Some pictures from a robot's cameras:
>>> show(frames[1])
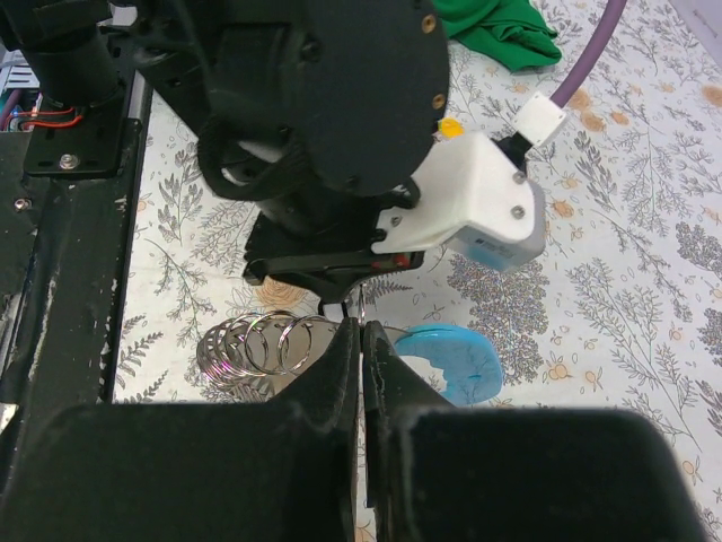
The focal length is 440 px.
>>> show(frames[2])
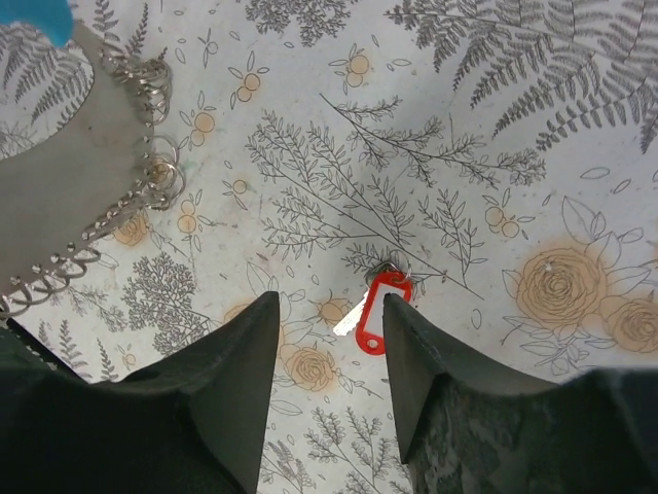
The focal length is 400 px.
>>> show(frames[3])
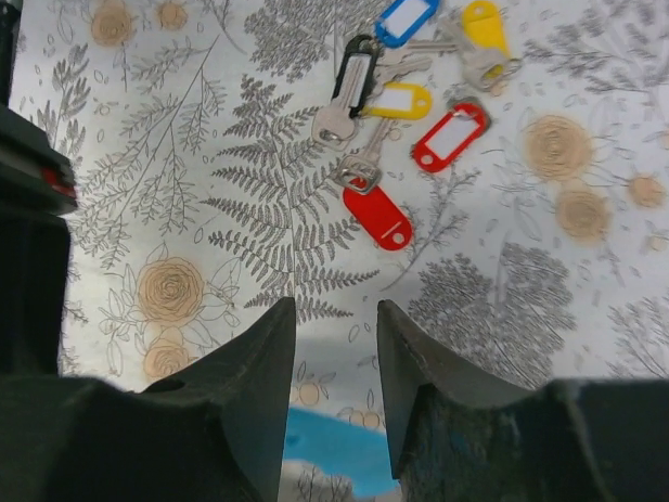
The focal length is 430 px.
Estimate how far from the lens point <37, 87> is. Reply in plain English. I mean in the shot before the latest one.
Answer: Its depth is about 25.6 cm.
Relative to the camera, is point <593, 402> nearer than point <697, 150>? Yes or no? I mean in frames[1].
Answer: Yes
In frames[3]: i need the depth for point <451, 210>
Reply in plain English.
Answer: Somewhere near 24.1 cm.
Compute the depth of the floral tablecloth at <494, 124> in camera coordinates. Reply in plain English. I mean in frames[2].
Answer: It's roughly 19.8 cm from the lens.
